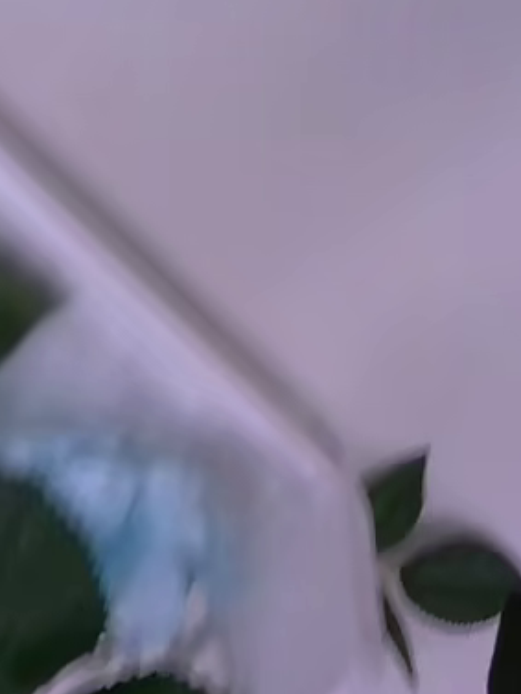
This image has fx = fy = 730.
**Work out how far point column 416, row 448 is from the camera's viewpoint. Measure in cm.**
37.0 cm

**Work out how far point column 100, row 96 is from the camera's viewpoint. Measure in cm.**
29.9 cm

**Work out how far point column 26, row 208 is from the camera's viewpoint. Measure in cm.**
29.7 cm

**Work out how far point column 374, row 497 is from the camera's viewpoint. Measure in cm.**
36.8 cm

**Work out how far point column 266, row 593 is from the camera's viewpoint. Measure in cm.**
37.1 cm

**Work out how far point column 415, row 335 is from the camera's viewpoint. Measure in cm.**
35.3 cm

